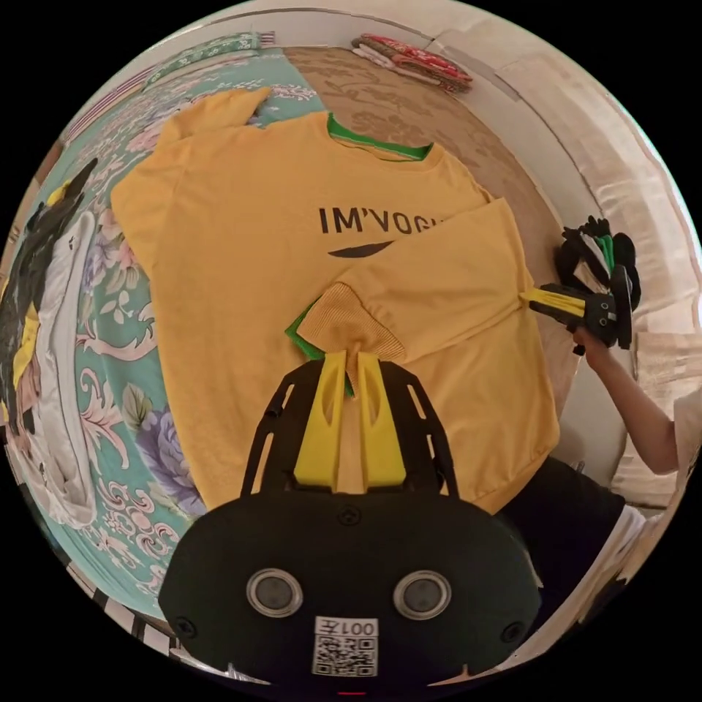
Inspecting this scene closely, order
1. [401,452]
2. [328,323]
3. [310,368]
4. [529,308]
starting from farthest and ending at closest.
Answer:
[529,308] > [328,323] > [310,368] > [401,452]

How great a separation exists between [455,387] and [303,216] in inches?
8.88

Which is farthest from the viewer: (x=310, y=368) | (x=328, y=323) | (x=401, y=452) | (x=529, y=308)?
(x=529, y=308)

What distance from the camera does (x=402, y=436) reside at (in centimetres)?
7.4

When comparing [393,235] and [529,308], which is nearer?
[393,235]

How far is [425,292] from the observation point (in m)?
0.193

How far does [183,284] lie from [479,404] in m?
0.311

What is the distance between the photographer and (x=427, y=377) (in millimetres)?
188

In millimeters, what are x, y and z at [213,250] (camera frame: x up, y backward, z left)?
(92, -137, 121)

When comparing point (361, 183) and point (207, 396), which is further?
point (361, 183)

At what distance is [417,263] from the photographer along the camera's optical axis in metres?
0.194

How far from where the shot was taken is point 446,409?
0.187m

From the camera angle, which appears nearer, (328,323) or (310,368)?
(310,368)

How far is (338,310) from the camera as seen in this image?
0.497 ft

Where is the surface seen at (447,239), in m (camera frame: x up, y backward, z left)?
(0.143, -0.210, -0.114)

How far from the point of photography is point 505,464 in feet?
0.654

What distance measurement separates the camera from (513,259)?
255mm

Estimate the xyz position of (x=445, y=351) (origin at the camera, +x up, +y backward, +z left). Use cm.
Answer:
(0.6, -19.6, -9.3)

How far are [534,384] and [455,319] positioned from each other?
0.195 m

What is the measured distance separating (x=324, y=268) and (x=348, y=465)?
0.172 metres

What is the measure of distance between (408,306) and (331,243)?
0.093 meters

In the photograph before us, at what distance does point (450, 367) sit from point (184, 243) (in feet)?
0.925

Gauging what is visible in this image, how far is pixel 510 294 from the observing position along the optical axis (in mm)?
240
